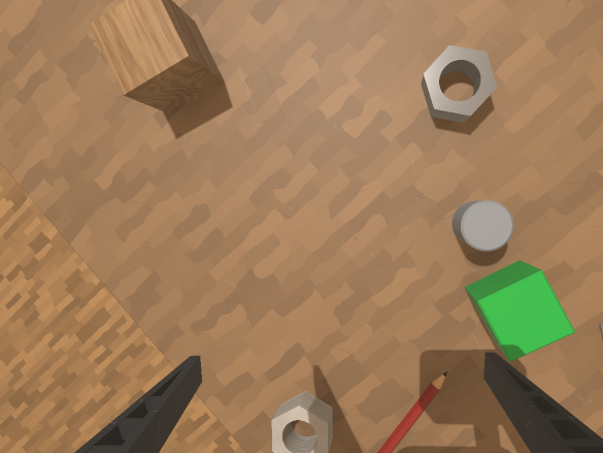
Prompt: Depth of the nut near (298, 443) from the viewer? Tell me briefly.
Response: Somewhere near 26.7 cm.

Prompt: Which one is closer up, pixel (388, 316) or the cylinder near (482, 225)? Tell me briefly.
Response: Closer: the cylinder near (482, 225)

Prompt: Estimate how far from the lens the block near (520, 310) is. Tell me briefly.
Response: 19.7 cm from the camera.

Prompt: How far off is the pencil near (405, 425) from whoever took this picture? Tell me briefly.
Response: It's 24.9 cm away.

